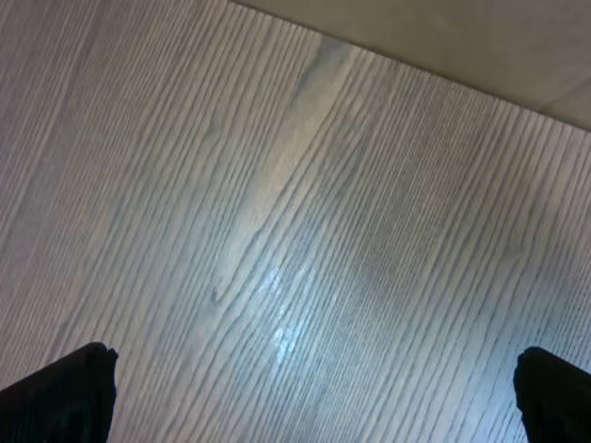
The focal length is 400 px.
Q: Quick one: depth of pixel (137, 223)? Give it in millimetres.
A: It's 372mm away.
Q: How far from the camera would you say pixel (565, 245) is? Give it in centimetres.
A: 31.8cm, roughly.
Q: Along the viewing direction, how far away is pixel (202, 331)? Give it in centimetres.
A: 36.0cm.
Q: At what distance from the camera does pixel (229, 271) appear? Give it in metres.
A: Approximately 0.359m.
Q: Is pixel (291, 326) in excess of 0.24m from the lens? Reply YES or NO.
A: YES
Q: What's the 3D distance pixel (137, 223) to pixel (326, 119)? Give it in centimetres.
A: Close to 19.5cm.
